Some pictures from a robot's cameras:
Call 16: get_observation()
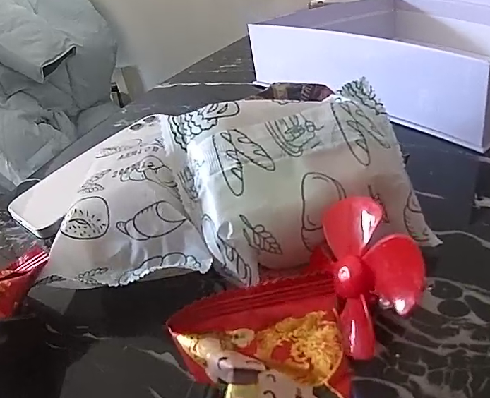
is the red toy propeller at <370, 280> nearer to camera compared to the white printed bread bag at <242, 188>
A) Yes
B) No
A
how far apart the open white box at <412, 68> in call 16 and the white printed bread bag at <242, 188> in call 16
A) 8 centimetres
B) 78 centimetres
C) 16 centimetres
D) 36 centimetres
C
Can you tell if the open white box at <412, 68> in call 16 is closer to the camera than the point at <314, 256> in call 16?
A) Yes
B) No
B
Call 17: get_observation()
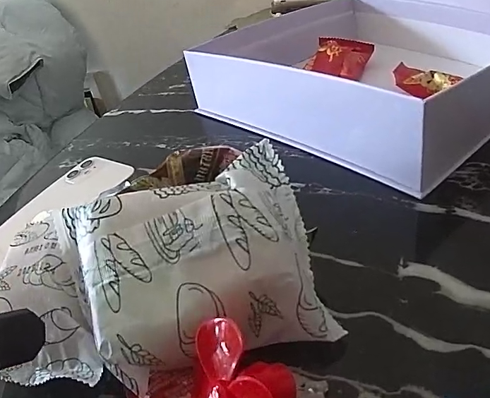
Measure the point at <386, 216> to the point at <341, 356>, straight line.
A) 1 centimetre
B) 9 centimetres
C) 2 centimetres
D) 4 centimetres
B
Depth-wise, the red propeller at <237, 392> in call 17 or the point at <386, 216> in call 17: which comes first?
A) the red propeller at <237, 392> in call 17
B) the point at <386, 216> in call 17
A
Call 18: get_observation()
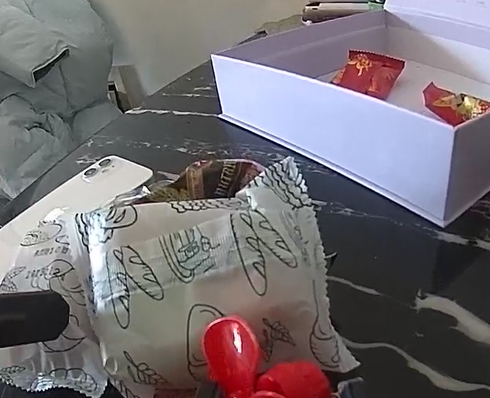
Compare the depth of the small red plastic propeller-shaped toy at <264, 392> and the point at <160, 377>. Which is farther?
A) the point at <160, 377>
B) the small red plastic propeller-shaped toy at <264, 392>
A
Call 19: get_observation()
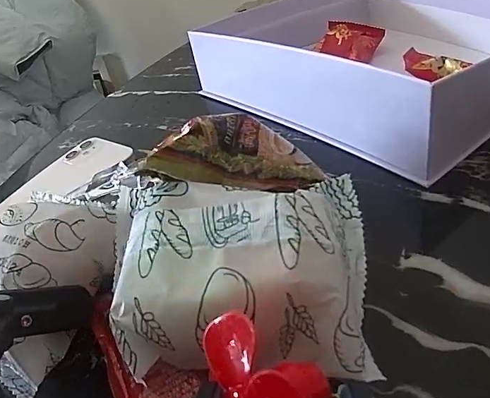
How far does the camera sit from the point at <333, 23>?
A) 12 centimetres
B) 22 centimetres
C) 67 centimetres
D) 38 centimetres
D
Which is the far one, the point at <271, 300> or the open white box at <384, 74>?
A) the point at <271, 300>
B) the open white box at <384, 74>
B
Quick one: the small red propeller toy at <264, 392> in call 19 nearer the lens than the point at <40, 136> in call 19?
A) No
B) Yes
B
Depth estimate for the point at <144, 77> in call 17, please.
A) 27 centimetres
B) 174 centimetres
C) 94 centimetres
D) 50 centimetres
C
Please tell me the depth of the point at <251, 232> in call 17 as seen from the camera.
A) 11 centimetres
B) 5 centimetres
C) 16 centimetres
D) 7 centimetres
C
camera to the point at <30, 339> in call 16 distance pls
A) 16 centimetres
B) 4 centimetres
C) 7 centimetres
A
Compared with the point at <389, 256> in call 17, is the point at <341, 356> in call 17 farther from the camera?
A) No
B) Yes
A
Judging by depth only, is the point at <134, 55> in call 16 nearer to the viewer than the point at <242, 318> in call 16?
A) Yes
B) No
B
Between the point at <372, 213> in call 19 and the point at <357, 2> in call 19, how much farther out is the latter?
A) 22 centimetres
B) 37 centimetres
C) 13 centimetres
A
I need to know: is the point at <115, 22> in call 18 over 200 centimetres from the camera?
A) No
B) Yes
A
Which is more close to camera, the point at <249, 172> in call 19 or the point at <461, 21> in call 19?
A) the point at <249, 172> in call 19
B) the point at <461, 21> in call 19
A
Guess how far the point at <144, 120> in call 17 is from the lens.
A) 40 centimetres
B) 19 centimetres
A
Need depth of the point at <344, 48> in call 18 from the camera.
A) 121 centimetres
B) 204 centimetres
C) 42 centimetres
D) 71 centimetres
C
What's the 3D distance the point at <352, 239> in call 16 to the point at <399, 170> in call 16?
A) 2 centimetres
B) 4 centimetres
B
